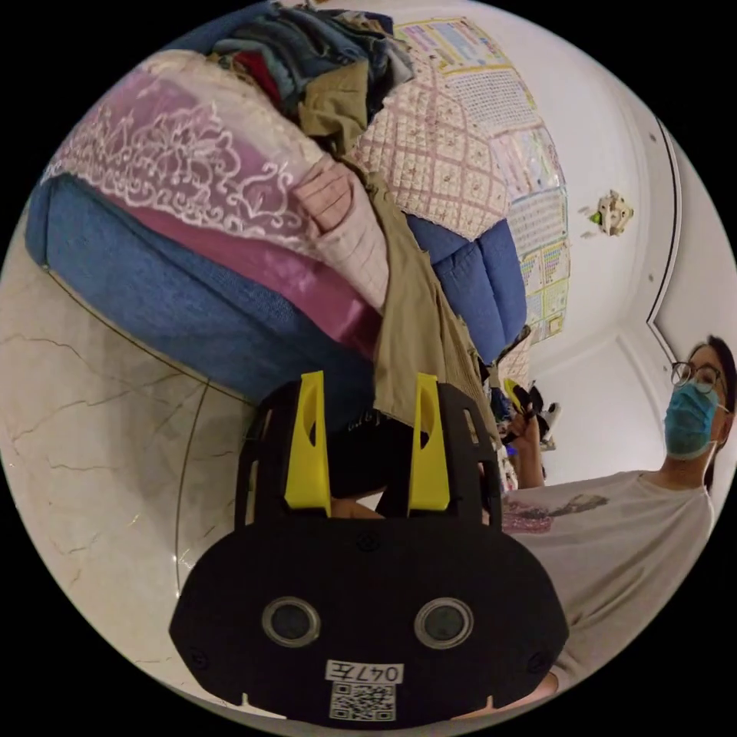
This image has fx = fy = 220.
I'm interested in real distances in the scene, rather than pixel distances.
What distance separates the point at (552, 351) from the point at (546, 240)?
That's roughly 2.48 metres.
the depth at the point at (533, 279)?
The camera is 2.05 metres from the point at (533, 279).
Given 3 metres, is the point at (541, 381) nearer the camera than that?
no
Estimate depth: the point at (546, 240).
The depth is 1.59 metres.
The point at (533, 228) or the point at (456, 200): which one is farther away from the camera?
The point at (533, 228), I'd say.
